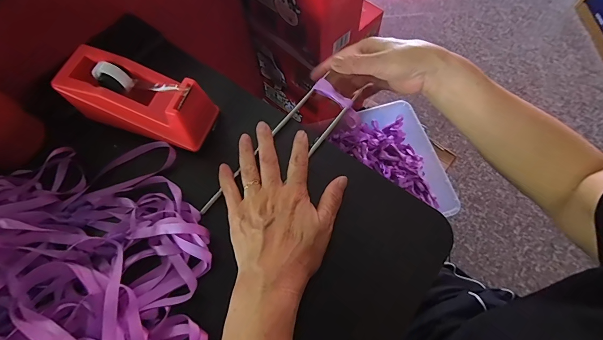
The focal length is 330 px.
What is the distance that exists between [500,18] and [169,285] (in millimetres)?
1768

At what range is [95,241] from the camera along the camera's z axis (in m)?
0.308

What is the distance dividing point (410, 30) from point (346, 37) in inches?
40.96

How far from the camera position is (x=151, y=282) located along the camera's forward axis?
29.8 cm

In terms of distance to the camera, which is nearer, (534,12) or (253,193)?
(253,193)

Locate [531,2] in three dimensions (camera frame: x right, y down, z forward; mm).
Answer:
(1081, -790, 1536)

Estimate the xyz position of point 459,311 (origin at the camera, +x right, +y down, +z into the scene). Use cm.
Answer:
(20.9, 18.8, 43.2)

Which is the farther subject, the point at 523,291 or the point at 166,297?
the point at 523,291

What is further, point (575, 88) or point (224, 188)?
point (575, 88)

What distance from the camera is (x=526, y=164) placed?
1.177 ft

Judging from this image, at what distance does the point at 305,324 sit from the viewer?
42.8cm

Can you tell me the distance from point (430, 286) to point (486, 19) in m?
1.502

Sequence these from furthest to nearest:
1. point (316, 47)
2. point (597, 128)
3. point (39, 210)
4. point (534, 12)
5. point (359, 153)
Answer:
1. point (534, 12)
2. point (597, 128)
3. point (359, 153)
4. point (316, 47)
5. point (39, 210)

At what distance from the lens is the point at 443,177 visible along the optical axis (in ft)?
2.377

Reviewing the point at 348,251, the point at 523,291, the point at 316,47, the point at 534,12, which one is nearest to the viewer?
the point at 348,251

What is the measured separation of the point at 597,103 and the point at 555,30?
0.393 m

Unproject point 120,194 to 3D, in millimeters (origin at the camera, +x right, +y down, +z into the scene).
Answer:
(-191, 26, 345)

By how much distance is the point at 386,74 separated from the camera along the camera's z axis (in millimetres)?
365

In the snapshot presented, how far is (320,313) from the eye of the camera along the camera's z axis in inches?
17.63

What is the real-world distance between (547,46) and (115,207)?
5.690 feet

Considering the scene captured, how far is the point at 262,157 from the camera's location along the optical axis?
33.7 centimetres

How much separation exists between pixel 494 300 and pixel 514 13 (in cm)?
153.7

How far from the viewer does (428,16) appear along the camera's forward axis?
1.482 meters
